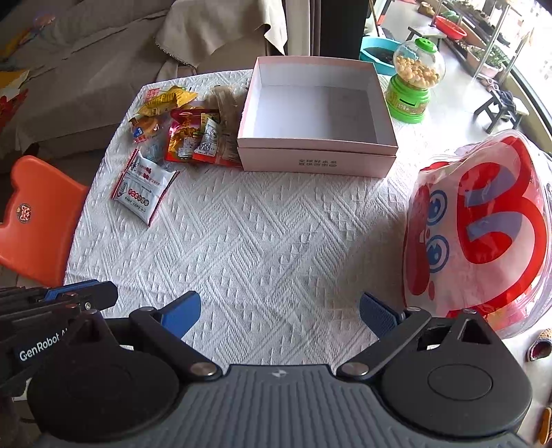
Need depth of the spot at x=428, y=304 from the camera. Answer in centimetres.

21.1 centimetres

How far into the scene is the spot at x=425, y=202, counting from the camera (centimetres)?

24.7 centimetres

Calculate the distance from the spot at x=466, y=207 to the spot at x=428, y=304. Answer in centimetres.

9.9 centimetres

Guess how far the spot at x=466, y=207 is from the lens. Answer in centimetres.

17.6 centimetres

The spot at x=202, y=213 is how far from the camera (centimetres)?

33.7 centimetres

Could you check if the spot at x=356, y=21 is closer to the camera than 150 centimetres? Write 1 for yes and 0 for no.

1

